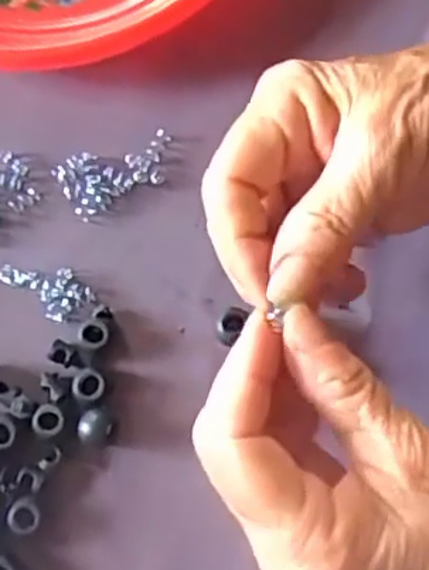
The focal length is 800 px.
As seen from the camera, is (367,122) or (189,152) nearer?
(367,122)

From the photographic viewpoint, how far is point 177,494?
32.2 centimetres

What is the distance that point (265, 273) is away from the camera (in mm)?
250

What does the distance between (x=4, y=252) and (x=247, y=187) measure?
0.440 feet

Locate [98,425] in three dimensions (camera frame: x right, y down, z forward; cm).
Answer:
(-4.5, 5.3, 32.0)

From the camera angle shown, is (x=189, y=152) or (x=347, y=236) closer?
(x=347, y=236)

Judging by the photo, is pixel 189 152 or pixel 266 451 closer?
pixel 266 451

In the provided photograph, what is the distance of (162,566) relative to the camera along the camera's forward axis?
0.32 m

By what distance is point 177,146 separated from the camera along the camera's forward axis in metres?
0.35

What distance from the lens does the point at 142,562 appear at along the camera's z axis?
320 mm

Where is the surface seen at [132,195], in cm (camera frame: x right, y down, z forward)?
(-3.5, -3.9, 34.3)

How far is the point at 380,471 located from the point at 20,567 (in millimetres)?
157

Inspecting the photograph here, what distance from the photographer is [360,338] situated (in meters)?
0.33

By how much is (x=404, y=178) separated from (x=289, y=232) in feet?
0.13

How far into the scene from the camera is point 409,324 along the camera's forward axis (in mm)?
331

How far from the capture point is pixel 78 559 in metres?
0.32

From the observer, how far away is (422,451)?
0.24 metres

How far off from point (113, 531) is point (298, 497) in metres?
0.12

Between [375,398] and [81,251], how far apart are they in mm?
152

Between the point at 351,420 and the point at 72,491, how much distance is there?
0.13 m

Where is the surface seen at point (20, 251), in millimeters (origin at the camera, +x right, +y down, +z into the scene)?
(-82, -15, 343)
